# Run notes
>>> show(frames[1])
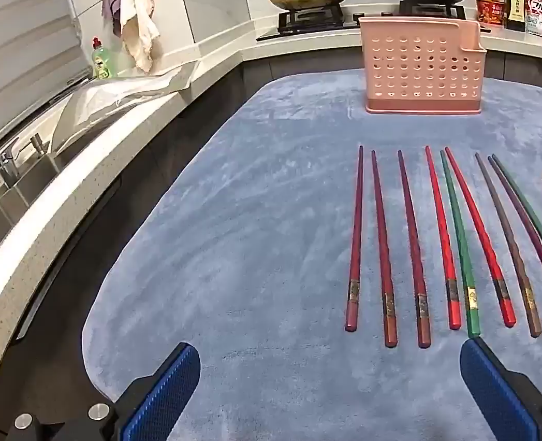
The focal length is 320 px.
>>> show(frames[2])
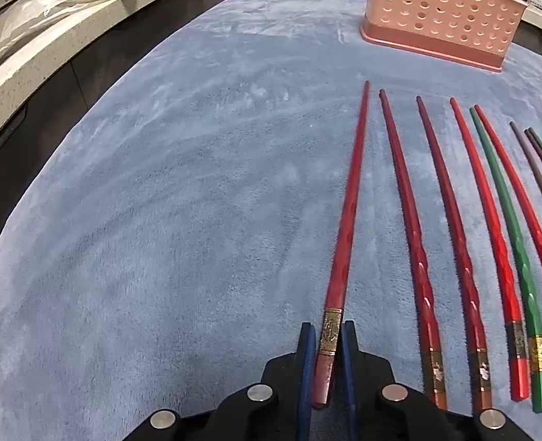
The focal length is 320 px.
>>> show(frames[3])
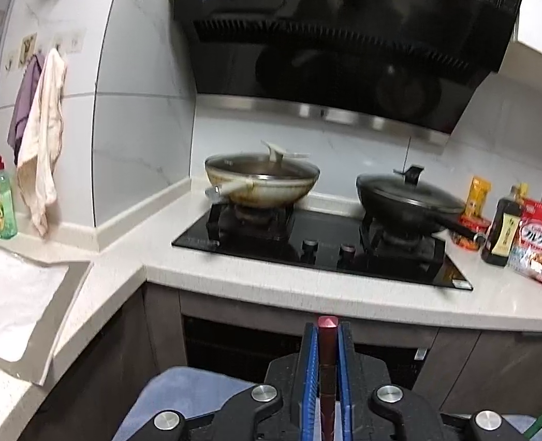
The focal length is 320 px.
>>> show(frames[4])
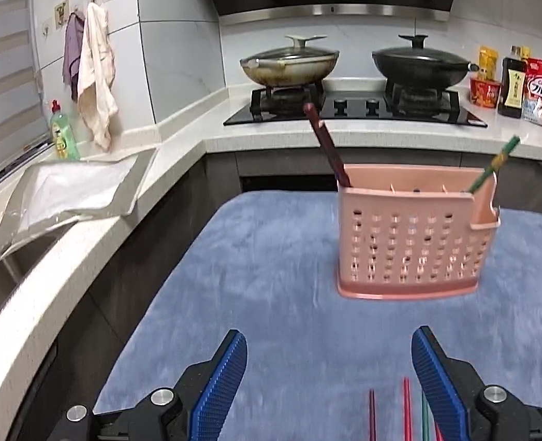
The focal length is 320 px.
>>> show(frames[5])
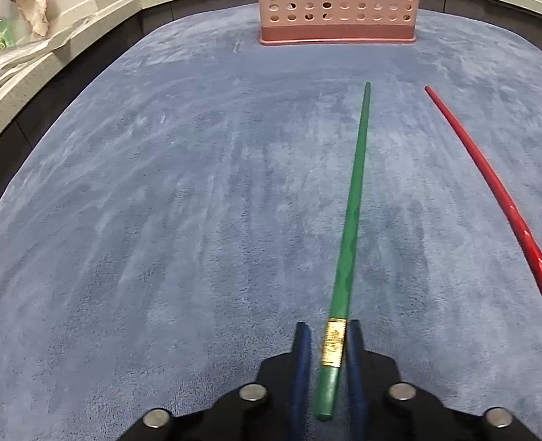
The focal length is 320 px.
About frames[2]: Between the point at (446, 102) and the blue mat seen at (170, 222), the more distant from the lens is the point at (446, 102).
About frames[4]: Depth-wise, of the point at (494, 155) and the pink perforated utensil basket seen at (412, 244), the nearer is the pink perforated utensil basket seen at (412, 244).
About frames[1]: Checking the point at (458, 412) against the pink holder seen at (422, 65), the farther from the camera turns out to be the pink holder seen at (422, 65).
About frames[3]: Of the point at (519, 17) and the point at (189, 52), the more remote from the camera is the point at (189, 52).
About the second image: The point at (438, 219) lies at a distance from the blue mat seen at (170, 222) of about 14 cm.
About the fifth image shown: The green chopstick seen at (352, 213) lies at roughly 16 cm from the camera.
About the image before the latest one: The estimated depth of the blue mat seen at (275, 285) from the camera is 40 cm.
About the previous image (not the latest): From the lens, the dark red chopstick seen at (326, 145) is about 26 cm away.
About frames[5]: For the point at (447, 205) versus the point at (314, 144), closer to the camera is the point at (447, 205).
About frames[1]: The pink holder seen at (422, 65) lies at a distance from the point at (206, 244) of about 37 cm.
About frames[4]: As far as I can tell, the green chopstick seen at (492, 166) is 24 cm from the camera.
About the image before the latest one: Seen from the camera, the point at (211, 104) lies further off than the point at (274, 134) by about 38 cm.
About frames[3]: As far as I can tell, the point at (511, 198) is 78 cm from the camera.
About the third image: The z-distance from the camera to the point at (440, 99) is 85 cm.
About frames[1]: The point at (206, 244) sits 31 cm from the camera.
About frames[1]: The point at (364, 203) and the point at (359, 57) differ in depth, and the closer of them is the point at (364, 203).
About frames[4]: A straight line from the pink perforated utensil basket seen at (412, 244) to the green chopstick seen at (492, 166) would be 12 cm long.
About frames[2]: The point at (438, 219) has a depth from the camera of 16 cm.
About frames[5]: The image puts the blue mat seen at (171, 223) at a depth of 17 cm.
